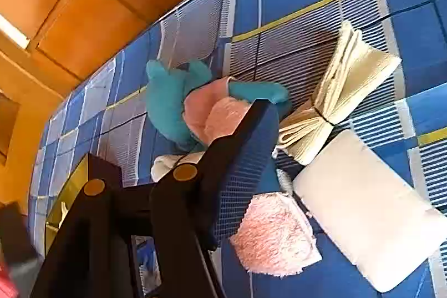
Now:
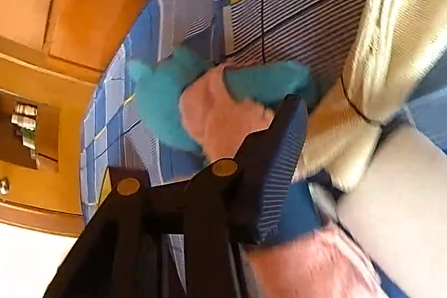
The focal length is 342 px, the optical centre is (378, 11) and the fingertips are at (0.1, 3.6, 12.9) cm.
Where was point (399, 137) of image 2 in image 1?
[343, 135]
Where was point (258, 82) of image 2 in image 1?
[253, 91]
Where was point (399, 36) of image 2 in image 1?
[351, 75]
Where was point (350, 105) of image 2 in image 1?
[315, 110]
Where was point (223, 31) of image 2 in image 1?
[222, 61]
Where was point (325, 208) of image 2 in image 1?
[284, 183]
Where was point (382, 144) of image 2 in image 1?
[331, 140]
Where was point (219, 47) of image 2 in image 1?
[218, 71]
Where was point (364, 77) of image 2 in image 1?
[326, 93]
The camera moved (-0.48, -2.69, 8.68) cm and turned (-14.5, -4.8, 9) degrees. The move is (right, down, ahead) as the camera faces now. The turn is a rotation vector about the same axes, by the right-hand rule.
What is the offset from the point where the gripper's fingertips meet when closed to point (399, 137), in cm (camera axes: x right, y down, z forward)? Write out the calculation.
Same point in image 1: (343, 135)
Lens distortion: small
With the camera's turn undone = (343, 135) rotated by (14.5, 4.8, -9) degrees = (385, 45)
Parallax in y = 45 - 137 = -92 px
Pixels from centre = 45 - 11 = 34 px
Depth = (focal length * move down - pixels from centre * move ahead) / parallax = (342 * (-2.69) - 34 * 8.68) / (-92) = (-919.98 - 295.12) / (-92) = -1215.1 / (-92) = 13.2 cm
Right of the camera ≈ 0.9 cm
Down from the camera ≈ 5.2 cm
From the fingertips = (right, down, depth) - fingertips = (0.9, 5.2, 13.2) - (0.1, 3.6, 12.9) = (0.8, 1.6, 0.3) cm
Would closing now pinch that exact spot? maybe
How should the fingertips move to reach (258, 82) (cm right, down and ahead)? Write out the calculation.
Same point in image 1: (253, 91)
Lens distortion: too large to triangulate
Depth by eye ≈ 16.8 cm
Right of the camera ≈ -6.3 cm
Down from the camera ≈ 3.7 cm
From the fingertips = (right, down, depth) - fingertips = (-6.3, 3.7, 16.8) - (0.1, 3.6, 12.9) = (-6.4, 0.1, 3.9) cm
Would closing now pinch that exact spot? no
